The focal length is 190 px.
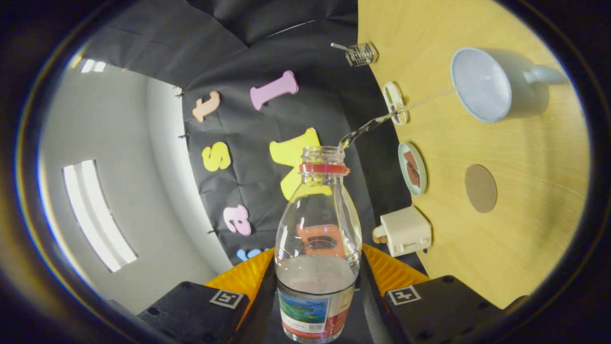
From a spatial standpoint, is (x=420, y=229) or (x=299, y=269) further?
(x=420, y=229)

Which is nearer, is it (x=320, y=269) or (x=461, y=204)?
(x=320, y=269)

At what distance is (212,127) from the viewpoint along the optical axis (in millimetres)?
1089

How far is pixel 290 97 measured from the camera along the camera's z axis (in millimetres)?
877

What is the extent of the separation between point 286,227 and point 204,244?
167.5 centimetres

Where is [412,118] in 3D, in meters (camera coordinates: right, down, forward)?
(0.310, -0.182, 0.468)

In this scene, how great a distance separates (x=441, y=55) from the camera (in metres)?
0.17

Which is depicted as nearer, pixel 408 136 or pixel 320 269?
pixel 320 269

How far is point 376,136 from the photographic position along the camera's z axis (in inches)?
30.10

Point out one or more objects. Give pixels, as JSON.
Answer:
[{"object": "single cup", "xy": [482, 85]}, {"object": "thin stream", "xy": [390, 116]}]

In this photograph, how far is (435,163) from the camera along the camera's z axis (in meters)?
0.39

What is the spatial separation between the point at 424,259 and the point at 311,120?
0.92 m

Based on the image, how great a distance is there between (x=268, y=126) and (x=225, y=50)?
2.159 ft

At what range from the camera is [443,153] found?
0.33 meters

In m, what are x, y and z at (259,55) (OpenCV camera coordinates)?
(-0.282, -0.780, 0.884)

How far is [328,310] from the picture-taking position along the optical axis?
3.44 inches

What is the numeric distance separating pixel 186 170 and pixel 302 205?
1.47 meters

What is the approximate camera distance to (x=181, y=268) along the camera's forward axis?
1142 millimetres
